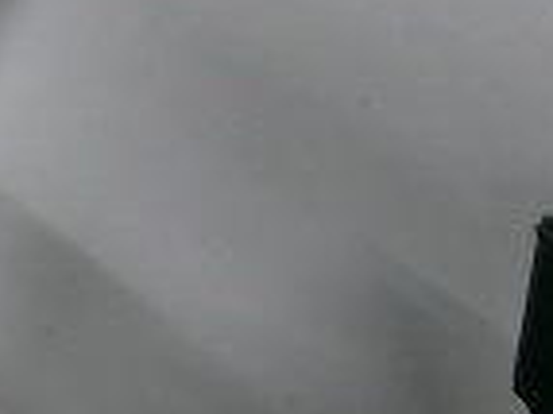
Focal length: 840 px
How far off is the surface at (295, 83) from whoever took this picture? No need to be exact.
The z-distance from the camera to the surface at (295, 83) is 0.12 meters.
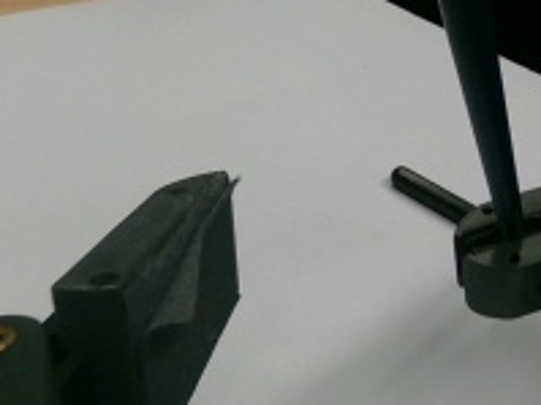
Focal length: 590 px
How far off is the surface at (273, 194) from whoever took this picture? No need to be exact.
The z-distance from the camera to the surface at (273, 194) is 0.30 meters.
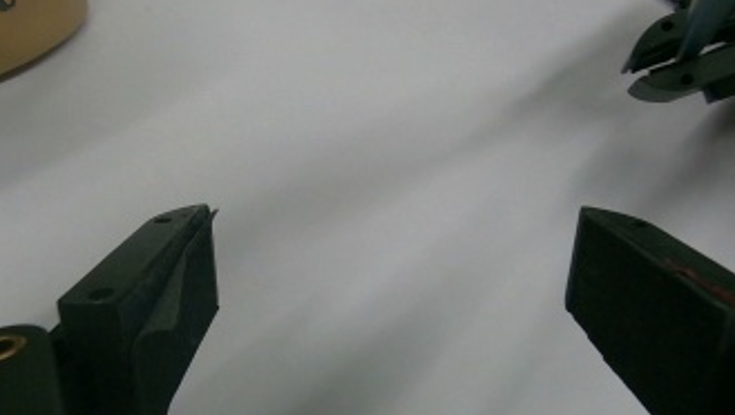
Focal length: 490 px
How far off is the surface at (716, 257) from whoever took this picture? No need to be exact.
The z-distance from the camera to the surface at (716, 257) is 0.18 meters.
